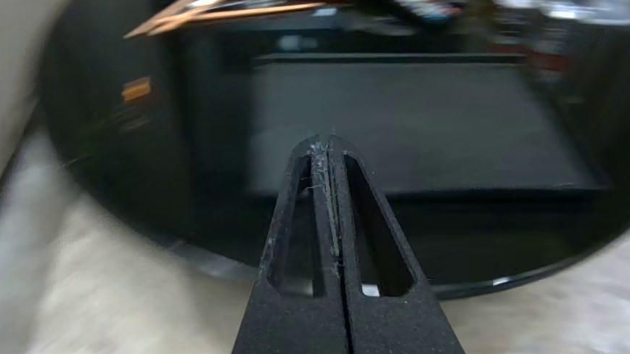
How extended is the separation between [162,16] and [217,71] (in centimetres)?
19.3

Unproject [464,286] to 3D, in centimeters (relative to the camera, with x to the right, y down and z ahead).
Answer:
(13.0, 9.7, 42.5)

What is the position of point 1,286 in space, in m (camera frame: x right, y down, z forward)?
(-0.634, 0.222, 0.910)

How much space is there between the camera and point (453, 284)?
1.393 ft

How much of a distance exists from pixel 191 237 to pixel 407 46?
0.433 meters

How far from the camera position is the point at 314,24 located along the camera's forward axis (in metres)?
0.741

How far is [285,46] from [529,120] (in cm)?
34.1

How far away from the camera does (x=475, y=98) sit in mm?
608

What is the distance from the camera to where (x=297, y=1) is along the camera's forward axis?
0.794 meters

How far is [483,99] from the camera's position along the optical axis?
0.608 m

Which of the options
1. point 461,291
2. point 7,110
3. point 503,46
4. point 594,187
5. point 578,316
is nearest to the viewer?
point 461,291

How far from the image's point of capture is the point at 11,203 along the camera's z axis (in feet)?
3.481

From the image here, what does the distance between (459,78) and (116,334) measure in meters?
0.728

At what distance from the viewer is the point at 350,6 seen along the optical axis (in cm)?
78.4

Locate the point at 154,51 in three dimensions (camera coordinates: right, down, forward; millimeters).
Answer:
(-238, -184, 683)

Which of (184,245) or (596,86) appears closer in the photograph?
(184,245)

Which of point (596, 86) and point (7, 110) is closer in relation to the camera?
point (596, 86)

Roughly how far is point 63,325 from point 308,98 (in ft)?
2.142

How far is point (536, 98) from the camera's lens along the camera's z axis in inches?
24.19

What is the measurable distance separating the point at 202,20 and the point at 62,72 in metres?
0.226

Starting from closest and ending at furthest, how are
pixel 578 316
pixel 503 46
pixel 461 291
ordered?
pixel 461 291, pixel 503 46, pixel 578 316

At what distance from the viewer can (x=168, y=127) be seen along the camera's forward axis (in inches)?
22.25
